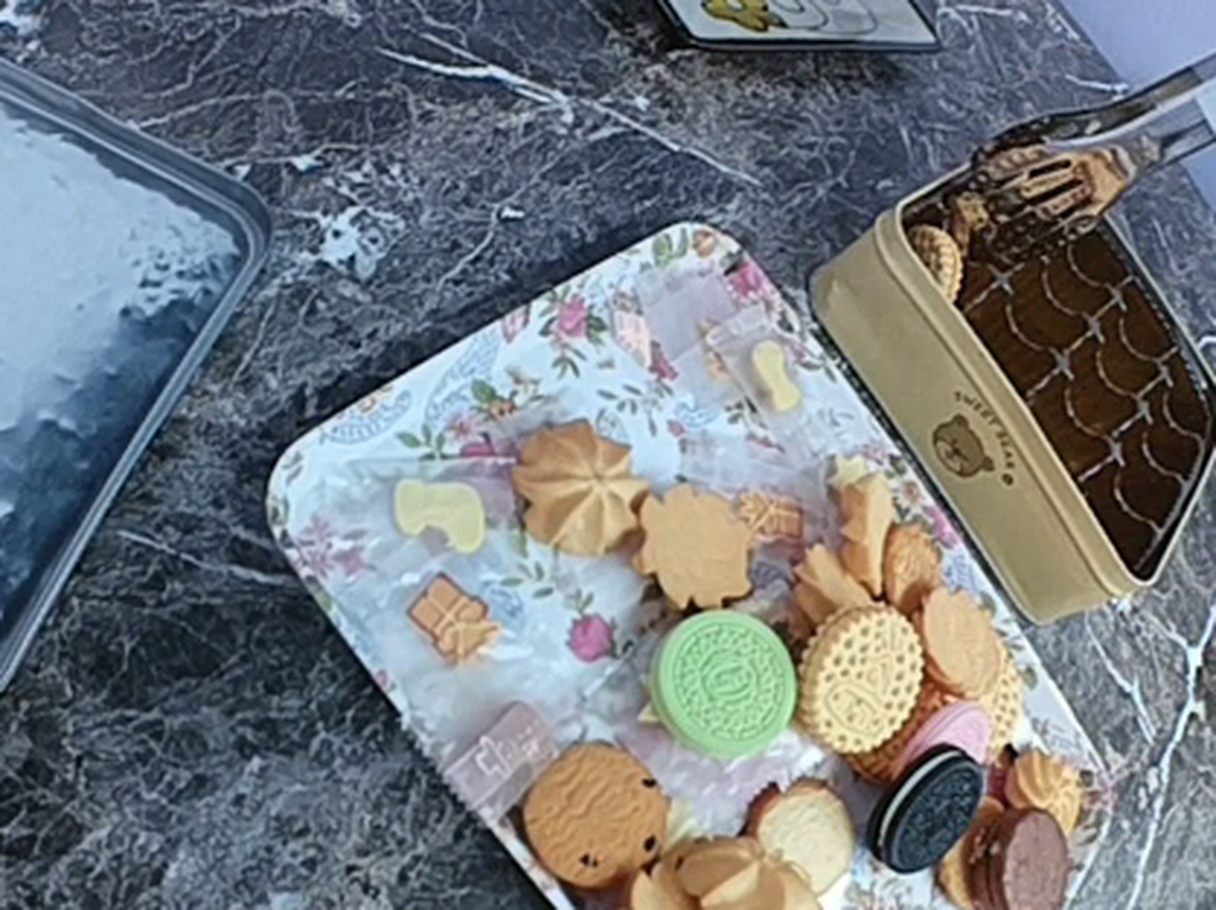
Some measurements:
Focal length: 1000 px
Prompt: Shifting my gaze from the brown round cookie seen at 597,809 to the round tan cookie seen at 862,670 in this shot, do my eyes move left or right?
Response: Right

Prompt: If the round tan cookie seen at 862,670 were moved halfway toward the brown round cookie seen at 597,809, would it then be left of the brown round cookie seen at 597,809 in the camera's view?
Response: No

